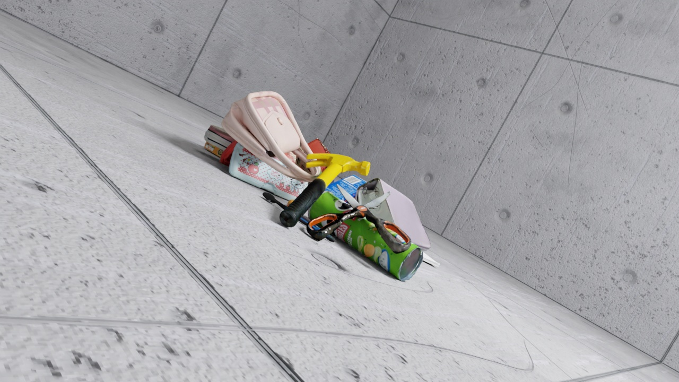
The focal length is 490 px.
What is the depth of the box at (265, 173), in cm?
109.4
